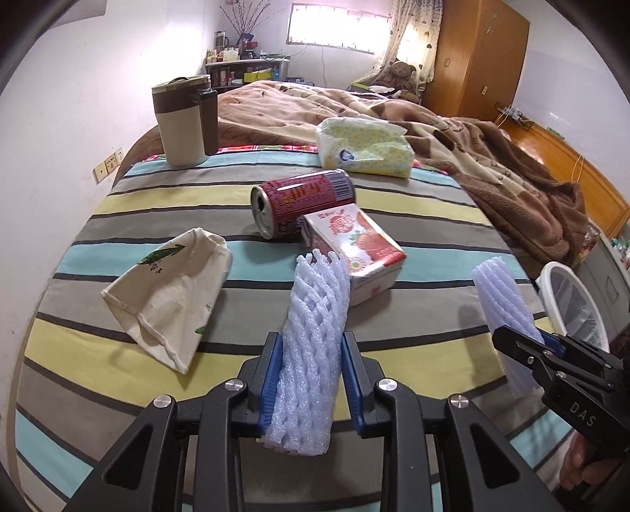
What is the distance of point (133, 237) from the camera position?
0.647ft

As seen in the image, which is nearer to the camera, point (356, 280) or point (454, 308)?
point (356, 280)

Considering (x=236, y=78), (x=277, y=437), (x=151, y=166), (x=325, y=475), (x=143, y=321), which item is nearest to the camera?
(x=277, y=437)

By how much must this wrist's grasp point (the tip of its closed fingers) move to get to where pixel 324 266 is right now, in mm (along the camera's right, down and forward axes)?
(7, -40, 1)

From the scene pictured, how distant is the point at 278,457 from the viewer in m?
0.106

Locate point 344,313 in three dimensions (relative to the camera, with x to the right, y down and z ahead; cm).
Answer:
(1.7, 1.9, 12.3)

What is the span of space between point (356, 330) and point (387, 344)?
2.4 cm

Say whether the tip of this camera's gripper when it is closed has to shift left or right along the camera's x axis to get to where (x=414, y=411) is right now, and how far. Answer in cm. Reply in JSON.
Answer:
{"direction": "right", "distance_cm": 3.2}

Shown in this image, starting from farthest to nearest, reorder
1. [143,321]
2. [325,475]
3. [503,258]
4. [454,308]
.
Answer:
1. [503,258]
2. [454,308]
3. [143,321]
4. [325,475]

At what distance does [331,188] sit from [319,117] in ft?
1.953

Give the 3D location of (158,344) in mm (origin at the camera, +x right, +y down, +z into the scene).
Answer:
(-103, 45, 134)

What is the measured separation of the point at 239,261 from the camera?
0.192 meters

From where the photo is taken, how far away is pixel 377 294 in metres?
0.186

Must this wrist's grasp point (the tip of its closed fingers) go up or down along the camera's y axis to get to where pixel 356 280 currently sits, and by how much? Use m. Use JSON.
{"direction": "up", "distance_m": 0.032}

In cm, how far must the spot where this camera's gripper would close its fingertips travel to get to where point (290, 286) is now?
6.1

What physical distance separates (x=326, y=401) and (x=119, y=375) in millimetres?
141

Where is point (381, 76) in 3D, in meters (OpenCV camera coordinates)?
(0.678, -1.950, 1.693)

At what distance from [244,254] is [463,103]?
2158 mm

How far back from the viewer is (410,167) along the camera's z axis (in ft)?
1.013

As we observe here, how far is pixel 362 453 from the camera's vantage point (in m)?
0.111

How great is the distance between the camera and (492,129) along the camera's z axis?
738mm

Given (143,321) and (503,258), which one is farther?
(503,258)

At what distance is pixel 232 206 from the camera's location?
0.782 feet

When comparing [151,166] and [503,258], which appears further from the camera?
[151,166]

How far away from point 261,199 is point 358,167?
0.570 ft

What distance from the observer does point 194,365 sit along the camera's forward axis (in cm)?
13.4
